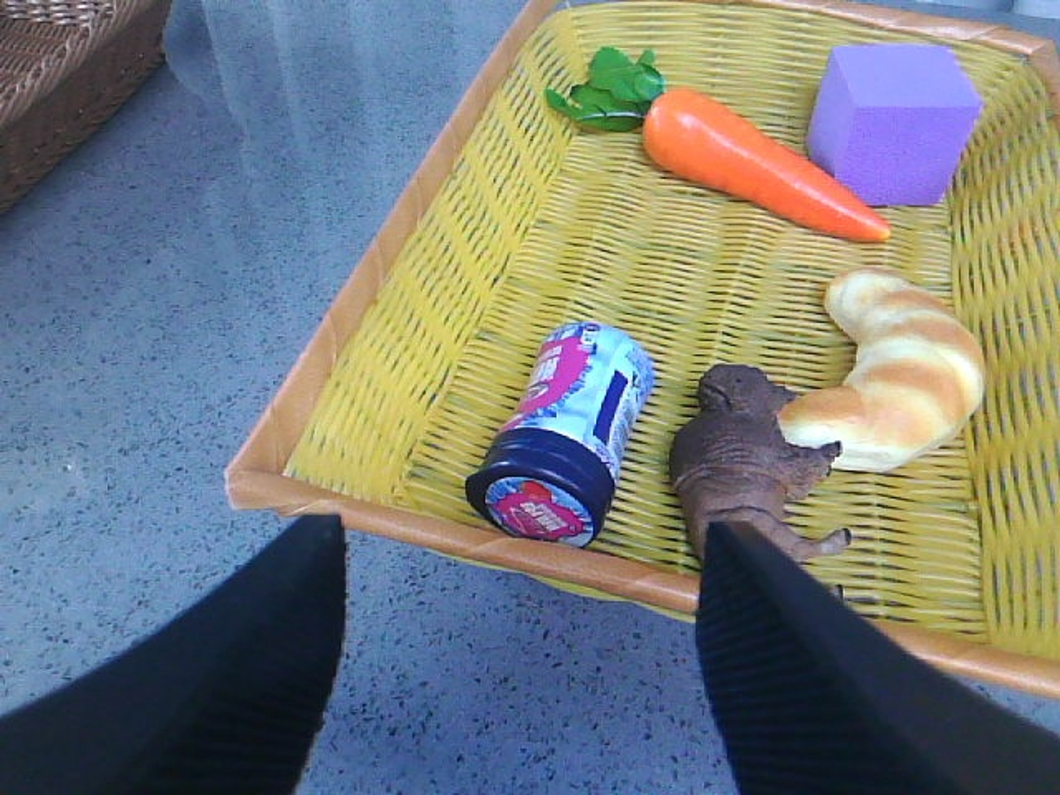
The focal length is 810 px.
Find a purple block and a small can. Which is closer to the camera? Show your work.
Purple block: at (893, 100), depth ≈ 39.9 cm
Small can: at (563, 434), depth ≈ 27.8 cm
Depths: 27.8 < 39.9
Closer to the camera: small can
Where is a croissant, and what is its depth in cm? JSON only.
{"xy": [886, 373], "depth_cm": 31.8}
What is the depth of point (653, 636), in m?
0.295
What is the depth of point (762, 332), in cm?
38.2
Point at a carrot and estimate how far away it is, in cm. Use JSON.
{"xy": [754, 158], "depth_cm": 42.4}
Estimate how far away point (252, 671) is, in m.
0.080
